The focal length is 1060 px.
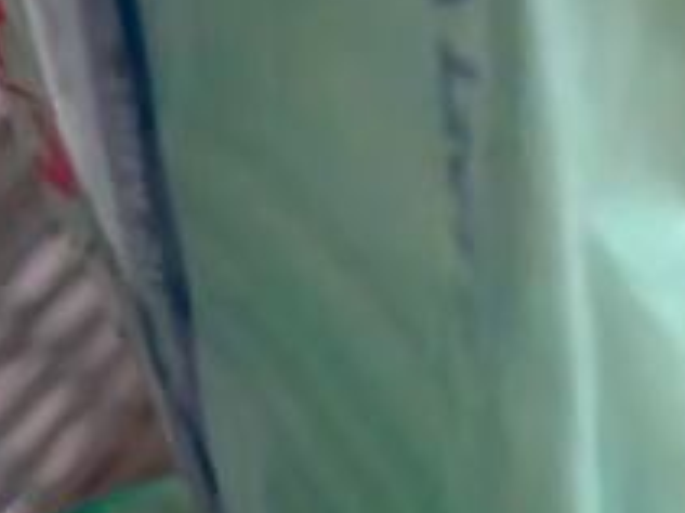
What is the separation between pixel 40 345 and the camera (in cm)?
35.8

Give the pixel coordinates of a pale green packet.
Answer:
[592,150]

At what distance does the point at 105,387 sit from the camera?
39.1cm

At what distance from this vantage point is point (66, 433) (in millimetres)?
384

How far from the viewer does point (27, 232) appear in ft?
1.093

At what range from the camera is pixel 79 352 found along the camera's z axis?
14.69 inches

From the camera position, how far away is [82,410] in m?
0.387
